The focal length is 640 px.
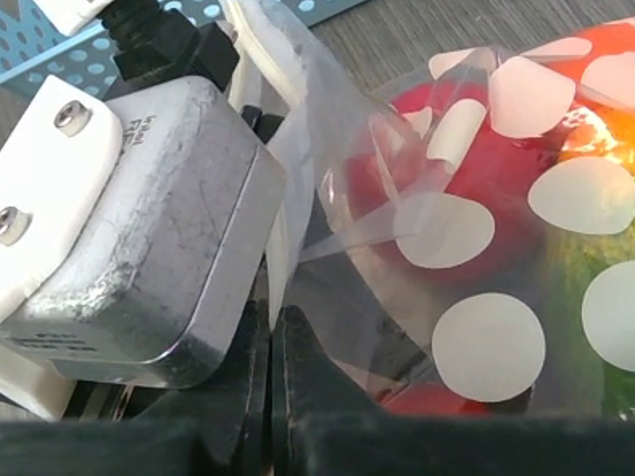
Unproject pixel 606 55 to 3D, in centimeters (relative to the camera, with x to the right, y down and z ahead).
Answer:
(9.9, -6.2, 22.2)

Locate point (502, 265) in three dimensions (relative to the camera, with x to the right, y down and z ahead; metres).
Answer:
(0.054, 0.008, 0.188)

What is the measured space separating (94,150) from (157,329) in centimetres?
2.7

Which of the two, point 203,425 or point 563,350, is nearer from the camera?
point 203,425

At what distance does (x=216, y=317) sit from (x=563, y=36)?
29.6cm

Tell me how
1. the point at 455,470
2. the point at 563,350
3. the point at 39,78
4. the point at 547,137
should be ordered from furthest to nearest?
the point at 39,78, the point at 547,137, the point at 563,350, the point at 455,470

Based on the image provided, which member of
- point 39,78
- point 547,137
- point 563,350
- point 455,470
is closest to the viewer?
point 455,470

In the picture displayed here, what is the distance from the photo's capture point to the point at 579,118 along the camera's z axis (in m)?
0.204

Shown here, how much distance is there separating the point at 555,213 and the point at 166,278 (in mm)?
142

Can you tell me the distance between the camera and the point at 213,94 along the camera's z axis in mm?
94

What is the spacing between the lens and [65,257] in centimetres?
8.2

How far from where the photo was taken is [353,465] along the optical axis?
0.033m

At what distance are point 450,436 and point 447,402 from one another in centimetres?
14.5

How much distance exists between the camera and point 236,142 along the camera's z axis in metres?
0.097

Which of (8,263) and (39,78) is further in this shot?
(39,78)

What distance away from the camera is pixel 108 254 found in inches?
3.17

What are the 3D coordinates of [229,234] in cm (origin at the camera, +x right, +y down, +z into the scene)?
(-1.3, 0.0, 9.5)

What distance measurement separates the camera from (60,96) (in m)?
0.100

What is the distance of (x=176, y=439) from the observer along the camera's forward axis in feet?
0.126

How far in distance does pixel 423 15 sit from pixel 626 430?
0.348 metres

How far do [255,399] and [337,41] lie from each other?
1.015 ft

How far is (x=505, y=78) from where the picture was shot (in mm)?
218
